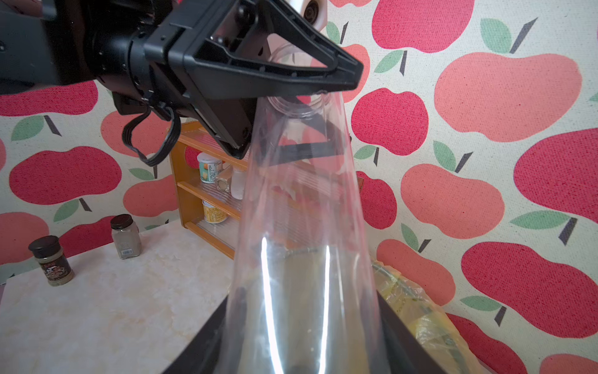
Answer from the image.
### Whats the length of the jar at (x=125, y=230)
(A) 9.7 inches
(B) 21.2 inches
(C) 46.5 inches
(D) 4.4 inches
D

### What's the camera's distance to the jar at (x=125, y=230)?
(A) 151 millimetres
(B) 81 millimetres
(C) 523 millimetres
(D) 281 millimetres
C

